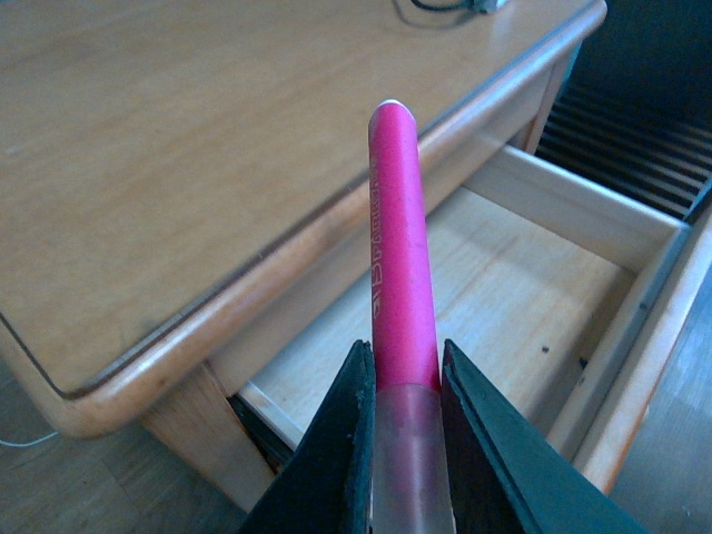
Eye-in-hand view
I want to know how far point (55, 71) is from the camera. The image puts point (55, 71) at a depth of 30.2 cm.
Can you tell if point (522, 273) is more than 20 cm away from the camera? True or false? True
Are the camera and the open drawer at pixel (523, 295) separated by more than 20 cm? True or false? True
